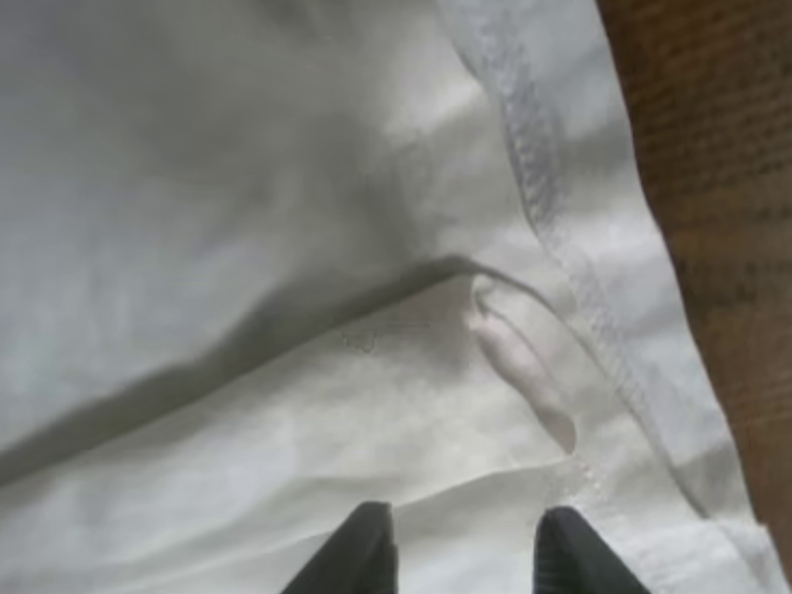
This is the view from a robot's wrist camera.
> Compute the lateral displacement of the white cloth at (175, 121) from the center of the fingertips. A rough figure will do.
Left: 6 cm.
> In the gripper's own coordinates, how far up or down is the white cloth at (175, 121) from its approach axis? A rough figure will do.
Up: 4 cm.
